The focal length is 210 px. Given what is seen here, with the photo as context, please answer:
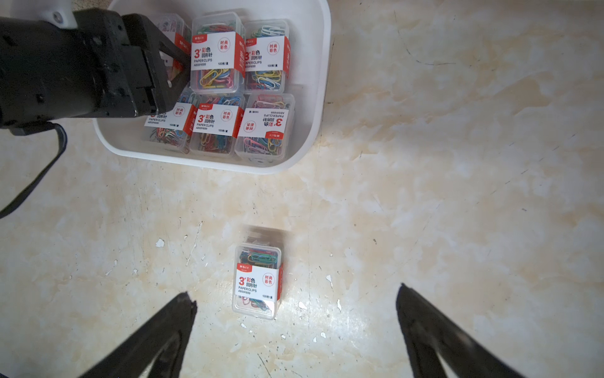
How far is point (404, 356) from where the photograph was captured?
21.7cm

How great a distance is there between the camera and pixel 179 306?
0.282 feet

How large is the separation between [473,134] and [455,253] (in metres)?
0.11

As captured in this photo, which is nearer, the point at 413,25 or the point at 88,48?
the point at 88,48

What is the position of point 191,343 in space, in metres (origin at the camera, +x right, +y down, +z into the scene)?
(-0.134, 0.190, 0.271)

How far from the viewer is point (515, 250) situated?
7.80 inches

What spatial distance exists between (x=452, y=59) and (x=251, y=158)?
22.4cm

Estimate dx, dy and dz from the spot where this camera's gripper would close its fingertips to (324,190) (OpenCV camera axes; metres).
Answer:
(0.031, -0.044, 0.143)

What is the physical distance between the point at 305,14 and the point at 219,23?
0.09 meters

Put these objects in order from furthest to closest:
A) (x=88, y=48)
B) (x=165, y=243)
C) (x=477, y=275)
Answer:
(x=165, y=243)
(x=477, y=275)
(x=88, y=48)

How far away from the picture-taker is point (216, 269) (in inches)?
10.42

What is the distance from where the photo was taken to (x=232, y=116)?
0.23 meters

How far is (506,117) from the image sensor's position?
201 millimetres

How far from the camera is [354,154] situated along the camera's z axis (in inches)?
9.10

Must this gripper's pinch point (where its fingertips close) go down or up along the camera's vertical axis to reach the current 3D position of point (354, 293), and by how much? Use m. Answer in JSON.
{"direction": "down", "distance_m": 0.059}

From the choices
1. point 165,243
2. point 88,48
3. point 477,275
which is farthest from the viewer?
point 165,243

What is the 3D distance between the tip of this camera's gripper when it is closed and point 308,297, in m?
0.16

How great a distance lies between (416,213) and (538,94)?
148 mm

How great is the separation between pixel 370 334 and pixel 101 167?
40.9cm

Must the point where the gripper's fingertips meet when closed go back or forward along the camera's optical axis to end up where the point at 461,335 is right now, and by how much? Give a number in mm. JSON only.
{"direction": "back", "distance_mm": 29}

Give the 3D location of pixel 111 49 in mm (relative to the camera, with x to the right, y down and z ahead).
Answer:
(-131, -89, 149)

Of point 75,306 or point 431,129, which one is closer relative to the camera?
point 431,129

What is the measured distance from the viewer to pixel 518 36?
20.0cm

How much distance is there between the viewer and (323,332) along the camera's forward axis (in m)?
0.23

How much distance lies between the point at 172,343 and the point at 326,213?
17.7 centimetres

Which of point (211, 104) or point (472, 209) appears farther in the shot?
point (211, 104)

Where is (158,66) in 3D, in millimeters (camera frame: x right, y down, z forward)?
(-113, -90, 174)
